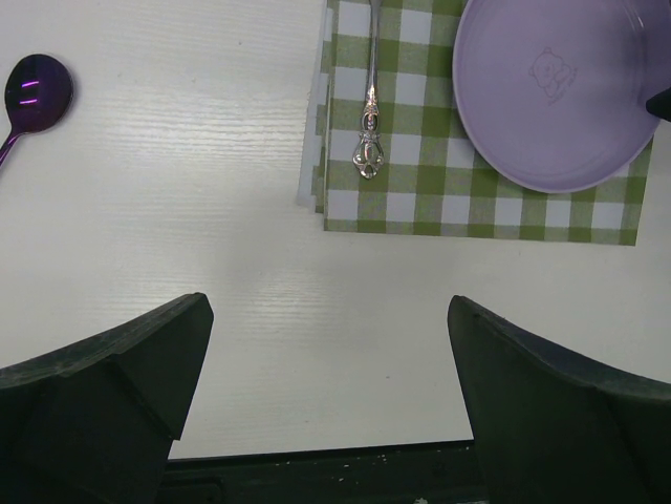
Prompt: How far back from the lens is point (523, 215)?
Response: Judging by eye, point (523, 215) is 369 millimeters from the camera.

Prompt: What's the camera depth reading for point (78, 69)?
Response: Point (78, 69) appears at a camera distance of 292 millimeters.

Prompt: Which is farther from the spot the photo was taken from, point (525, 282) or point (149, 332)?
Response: Seen from the camera, of point (525, 282) and point (149, 332) the further one is point (525, 282).

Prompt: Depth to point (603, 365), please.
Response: The range from the camera to point (603, 365) is 83 millimeters.

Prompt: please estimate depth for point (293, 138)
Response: Point (293, 138) appears at a camera distance of 327 millimeters.

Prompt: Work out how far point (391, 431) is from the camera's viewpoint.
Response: In this image, the depth of point (391, 431) is roughly 389 millimeters.

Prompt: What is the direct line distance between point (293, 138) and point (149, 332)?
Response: The direct distance between point (293, 138) and point (149, 332) works out to 250 millimeters.

